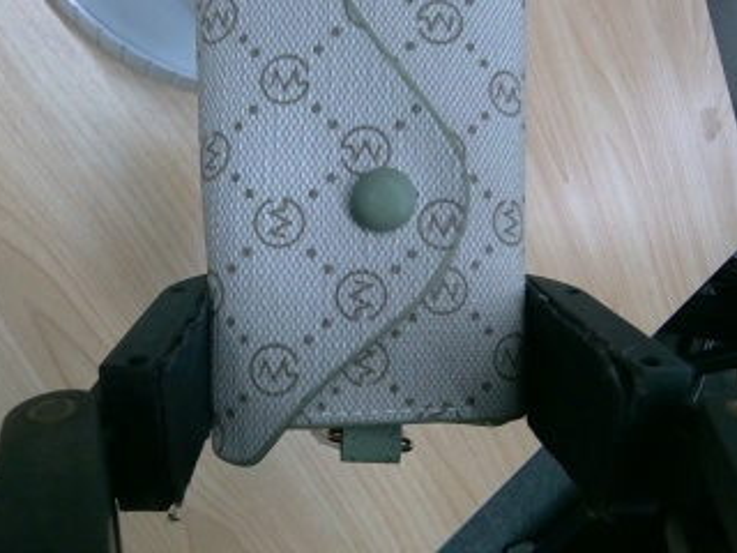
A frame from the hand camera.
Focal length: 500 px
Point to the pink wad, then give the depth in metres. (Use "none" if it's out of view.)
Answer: none
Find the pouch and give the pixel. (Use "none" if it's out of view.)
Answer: 362,148
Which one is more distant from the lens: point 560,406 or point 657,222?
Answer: point 657,222
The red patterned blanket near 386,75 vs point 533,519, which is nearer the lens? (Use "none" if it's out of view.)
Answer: none
